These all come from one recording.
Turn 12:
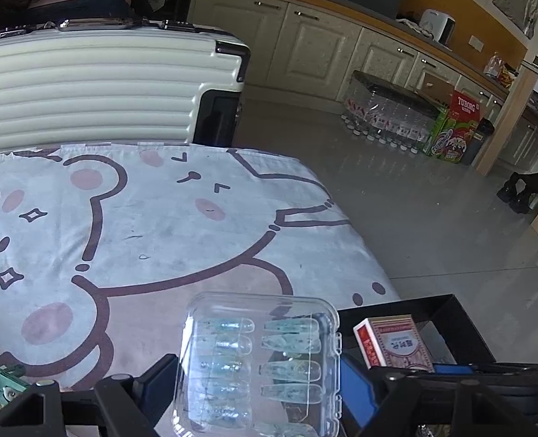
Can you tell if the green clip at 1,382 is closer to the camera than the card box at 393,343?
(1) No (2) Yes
2
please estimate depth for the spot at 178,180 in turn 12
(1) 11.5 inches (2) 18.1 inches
2
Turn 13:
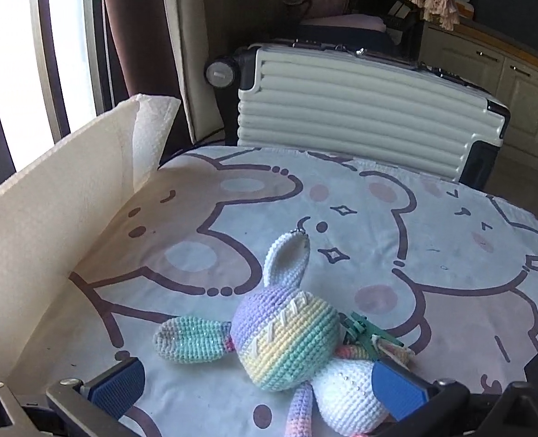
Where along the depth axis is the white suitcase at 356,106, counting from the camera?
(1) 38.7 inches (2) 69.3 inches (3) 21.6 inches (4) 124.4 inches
3
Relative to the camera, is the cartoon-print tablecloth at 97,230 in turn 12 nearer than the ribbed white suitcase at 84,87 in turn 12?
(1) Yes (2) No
1
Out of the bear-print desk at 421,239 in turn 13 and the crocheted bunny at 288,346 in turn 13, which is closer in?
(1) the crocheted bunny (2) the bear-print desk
1
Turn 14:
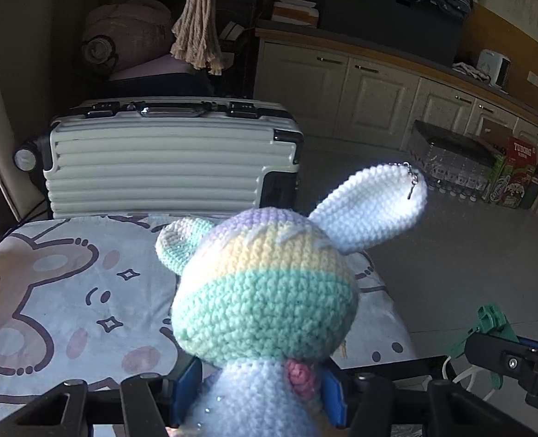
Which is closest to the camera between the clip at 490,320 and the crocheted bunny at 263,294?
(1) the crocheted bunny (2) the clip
1
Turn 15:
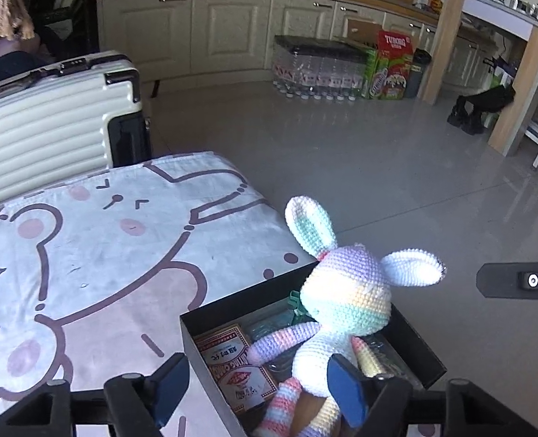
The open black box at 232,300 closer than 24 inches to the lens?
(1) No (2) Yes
2
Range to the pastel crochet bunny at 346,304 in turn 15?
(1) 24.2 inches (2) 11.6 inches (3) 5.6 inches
2
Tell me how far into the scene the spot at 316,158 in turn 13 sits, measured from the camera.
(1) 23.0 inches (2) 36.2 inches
1
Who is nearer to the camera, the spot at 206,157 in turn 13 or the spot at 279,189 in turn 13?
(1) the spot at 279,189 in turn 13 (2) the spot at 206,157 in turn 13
1
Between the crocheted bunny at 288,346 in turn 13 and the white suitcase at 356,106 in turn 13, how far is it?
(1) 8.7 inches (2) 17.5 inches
2
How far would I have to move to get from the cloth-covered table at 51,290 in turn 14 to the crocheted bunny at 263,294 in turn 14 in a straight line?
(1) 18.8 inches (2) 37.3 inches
1
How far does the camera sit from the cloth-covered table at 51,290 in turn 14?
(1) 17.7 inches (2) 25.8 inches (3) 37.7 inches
1
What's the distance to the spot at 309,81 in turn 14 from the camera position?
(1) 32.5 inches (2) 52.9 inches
2
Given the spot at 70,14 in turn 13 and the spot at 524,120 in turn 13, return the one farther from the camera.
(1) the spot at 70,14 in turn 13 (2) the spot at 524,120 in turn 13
2
